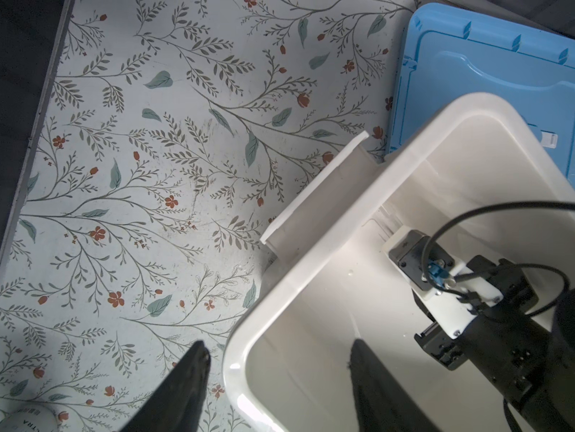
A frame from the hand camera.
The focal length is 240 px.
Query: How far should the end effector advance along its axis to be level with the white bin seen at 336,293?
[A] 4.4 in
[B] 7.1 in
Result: [B] 7.1 in
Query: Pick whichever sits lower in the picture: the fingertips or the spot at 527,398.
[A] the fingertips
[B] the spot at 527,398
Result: [B] the spot at 527,398
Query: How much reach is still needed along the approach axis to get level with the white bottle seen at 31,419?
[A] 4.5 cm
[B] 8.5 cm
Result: [B] 8.5 cm
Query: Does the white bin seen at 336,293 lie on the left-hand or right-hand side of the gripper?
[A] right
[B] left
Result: [A] right
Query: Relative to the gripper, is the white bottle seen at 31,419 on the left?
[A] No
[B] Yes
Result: [B] Yes
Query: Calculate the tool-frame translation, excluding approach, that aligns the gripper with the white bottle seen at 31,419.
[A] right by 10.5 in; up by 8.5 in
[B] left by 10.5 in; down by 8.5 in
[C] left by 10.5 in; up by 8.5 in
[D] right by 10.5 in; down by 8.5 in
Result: [B] left by 10.5 in; down by 8.5 in
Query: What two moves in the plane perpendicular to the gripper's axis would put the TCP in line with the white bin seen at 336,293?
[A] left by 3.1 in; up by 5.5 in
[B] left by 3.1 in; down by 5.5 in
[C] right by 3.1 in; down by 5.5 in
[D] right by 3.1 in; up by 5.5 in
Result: [C] right by 3.1 in; down by 5.5 in
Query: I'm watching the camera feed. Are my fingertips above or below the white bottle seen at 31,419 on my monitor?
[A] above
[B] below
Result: [A] above
